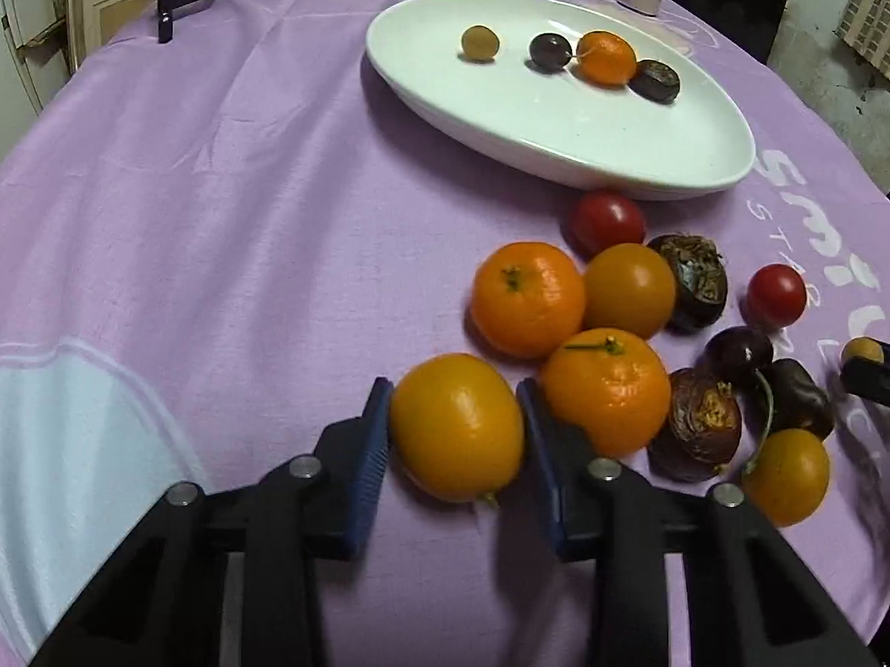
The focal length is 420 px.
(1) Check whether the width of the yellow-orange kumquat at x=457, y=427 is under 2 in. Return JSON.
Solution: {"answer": true}
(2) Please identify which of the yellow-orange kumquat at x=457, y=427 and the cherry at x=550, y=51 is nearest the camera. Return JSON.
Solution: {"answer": "yellow-orange kumquat"}
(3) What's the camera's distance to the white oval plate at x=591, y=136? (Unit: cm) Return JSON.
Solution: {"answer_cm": 22.0}
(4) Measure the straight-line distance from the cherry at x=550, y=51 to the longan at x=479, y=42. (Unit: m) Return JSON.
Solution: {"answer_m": 0.048}
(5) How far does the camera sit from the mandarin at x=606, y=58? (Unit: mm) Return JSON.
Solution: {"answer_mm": 244}
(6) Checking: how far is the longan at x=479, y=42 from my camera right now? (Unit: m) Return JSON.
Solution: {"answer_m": 0.245}
